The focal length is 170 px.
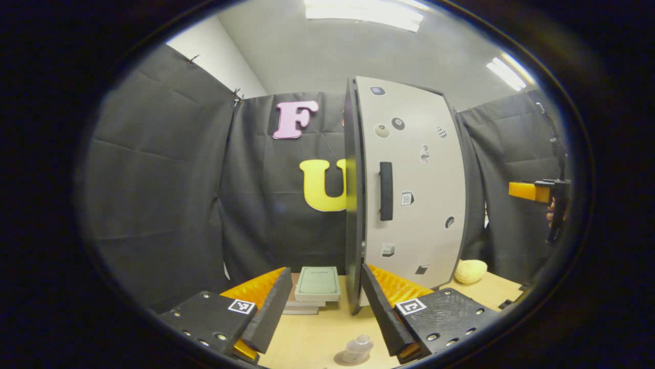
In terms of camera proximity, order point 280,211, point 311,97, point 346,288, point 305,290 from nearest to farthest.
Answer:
point 305,290 < point 346,288 < point 280,211 < point 311,97

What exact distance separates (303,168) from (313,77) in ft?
7.01

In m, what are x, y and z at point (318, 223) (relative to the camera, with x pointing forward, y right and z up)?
(0.873, -0.046, -0.232)

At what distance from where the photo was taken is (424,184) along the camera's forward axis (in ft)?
1.29

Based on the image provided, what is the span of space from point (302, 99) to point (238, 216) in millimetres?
1000

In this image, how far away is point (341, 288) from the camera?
0.70 m

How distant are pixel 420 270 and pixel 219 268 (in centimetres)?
103.4

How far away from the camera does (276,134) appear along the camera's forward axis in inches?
37.90

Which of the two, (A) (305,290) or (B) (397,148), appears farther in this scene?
(A) (305,290)

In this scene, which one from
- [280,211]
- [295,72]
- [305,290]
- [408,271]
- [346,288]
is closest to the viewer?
[408,271]

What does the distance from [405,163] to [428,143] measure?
0.12 metres

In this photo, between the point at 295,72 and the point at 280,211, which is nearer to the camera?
the point at 280,211

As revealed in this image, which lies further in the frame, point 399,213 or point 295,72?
point 295,72

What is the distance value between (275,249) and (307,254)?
0.20 m

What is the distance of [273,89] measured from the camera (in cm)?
231.2

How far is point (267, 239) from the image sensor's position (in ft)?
2.88

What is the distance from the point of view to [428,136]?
40.5 centimetres

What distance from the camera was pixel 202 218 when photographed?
27.35 inches

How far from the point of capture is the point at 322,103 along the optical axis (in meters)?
1.01

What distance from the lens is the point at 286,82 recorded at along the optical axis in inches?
83.12

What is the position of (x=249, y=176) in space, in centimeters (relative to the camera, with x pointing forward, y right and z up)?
(90.2, -46.3, 7.1)

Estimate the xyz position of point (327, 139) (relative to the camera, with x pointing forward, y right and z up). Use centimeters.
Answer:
(96.3, 0.5, 33.0)

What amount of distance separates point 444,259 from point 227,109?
5.025 ft
